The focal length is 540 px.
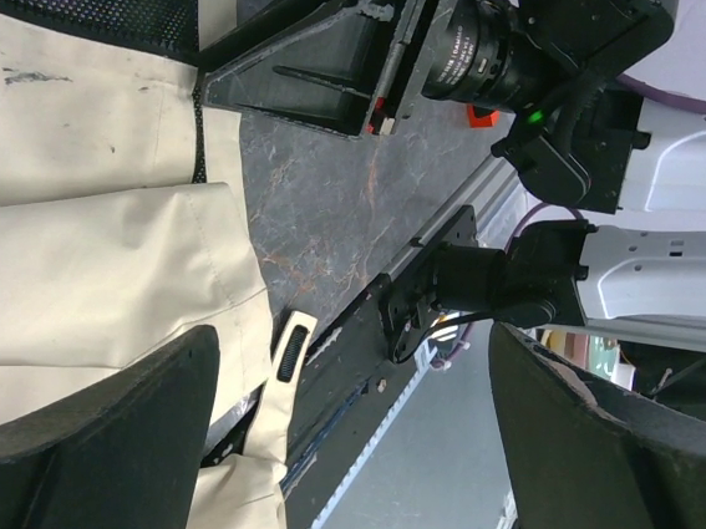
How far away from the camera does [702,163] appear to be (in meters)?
0.304

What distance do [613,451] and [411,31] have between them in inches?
8.83

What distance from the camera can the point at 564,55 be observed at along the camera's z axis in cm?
28.6

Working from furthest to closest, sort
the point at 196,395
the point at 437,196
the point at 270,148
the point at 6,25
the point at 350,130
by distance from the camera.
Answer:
the point at 437,196, the point at 270,148, the point at 350,130, the point at 6,25, the point at 196,395

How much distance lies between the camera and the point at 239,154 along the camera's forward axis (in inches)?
12.10

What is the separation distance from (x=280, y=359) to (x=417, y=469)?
10.65 inches

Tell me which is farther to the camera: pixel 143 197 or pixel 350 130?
pixel 350 130

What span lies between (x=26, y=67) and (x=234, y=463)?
0.216 meters

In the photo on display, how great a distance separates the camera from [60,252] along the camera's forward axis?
0.695 feet

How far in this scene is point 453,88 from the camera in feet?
0.980

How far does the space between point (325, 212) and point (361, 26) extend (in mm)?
152

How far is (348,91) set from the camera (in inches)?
10.39

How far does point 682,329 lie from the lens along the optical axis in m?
0.638

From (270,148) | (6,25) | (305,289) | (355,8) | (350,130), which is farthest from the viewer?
(305,289)

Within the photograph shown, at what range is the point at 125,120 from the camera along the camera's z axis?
24.3cm

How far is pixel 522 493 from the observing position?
11.7 cm

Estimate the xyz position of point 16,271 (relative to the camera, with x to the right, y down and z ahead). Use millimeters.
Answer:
(-126, 3, 201)

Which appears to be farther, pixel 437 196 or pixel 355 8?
pixel 437 196

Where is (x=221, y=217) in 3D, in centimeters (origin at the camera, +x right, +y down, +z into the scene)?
(-6.6, -2.4, 27.0)

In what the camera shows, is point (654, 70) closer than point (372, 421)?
No

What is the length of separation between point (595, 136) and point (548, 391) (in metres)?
0.263

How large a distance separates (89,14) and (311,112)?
10.5 cm

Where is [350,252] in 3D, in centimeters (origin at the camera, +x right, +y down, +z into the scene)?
(-0.2, -0.9, 41.1)
